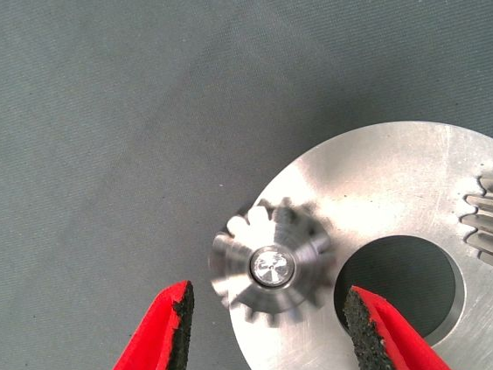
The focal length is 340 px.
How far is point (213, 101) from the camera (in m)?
0.139
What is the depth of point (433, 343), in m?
0.139
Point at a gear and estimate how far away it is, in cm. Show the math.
Location: (268, 261)
Opposite edges: (213, 252), (324, 274)
Apparent span = sqrt((324 - 213)**2 + (274 - 252)**2) = 113 px
Real span ~ 4.6 cm
Distance from the camera = focal length * real span / apparent span = 340 * 4.6 / 113 = 13.8 cm
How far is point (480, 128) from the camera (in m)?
0.129
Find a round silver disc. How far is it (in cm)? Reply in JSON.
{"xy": [378, 181], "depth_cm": 13.0}
